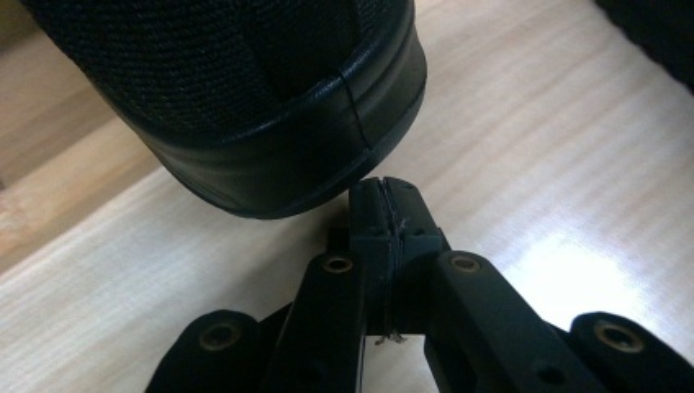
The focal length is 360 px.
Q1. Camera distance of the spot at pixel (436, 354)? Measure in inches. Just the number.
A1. 2.9

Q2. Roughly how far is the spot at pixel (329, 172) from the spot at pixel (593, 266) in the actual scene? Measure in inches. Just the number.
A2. 3.5

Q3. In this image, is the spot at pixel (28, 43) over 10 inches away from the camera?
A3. nope

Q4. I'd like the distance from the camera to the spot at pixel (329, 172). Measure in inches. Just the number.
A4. 3.9

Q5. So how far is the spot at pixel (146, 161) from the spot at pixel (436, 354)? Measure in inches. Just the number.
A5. 4.4

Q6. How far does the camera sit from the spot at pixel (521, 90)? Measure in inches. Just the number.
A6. 5.0

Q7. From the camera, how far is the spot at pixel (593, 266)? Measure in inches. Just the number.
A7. 4.4

